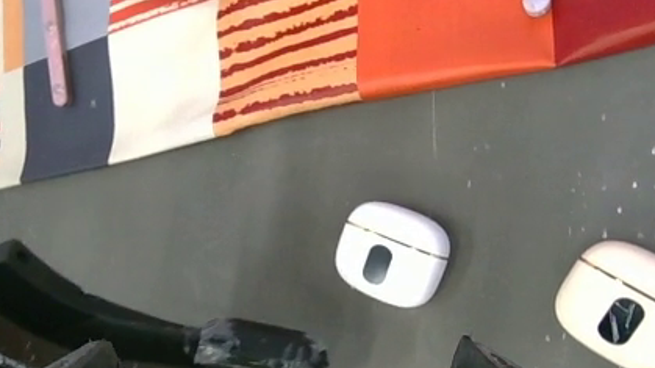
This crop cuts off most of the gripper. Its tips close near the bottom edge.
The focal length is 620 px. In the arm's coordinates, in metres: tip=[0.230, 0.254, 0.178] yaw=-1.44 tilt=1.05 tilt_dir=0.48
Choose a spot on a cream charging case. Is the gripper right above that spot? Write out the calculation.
Cream charging case: pixel (629, 304)
Going straight down, the gripper lands at: (465, 339)
Error right in the picture ≈ 0.071 m
Error up in the picture ≈ 0.016 m
Picture right, in the arm's axes = (cos(yaw), sin(yaw)) = (cos(-1.44), sin(-1.44)) = (0.130, -0.991)
Picture up, in the arm's axes = (-sin(yaw), cos(yaw)) = (0.991, 0.130)
Move = error right × picture right + error up × picture up = 0.071 × (0.130, -0.991) + 0.016 × (0.991, 0.130) = (0.025, -0.068) m
Target = tip + move = (0.230, 0.254) + (0.025, -0.068) = (0.255, 0.186) m
Distance to move = √(0.025² + (-0.068)²) = 0.072 m
Lined up (within 0.02 m)? 0.072 ≥ 0.02, so no
